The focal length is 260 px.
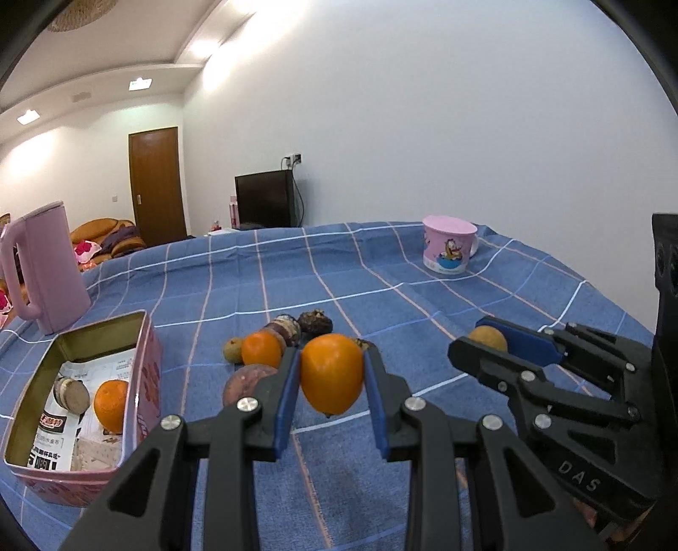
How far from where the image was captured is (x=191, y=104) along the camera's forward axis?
275.1 centimetres

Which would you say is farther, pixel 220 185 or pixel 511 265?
pixel 220 185

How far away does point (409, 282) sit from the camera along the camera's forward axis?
0.391 metres

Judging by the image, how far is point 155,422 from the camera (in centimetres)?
14.6

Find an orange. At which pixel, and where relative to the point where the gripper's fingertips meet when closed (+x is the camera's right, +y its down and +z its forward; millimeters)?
[333,372], offset (1, 1, -21)

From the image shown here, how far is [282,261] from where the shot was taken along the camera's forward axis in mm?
443

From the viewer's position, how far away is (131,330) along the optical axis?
229mm

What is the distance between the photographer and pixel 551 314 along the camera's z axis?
0.880 ft

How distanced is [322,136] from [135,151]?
11.639ft

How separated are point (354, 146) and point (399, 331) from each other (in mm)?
1319

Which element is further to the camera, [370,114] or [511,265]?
[370,114]

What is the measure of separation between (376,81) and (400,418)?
148.9 centimetres

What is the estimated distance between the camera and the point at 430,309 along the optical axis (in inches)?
11.80

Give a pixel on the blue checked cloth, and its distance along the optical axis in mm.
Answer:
[424,305], 308 mm

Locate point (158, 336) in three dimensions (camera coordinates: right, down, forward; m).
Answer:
(-0.213, 0.057, 0.264)

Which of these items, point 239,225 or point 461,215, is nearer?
point 461,215

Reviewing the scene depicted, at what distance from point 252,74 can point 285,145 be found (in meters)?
0.947

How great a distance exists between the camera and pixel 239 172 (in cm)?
224.0

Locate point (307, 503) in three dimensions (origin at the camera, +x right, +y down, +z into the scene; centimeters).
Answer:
(-1.4, 12.5, 11.3)
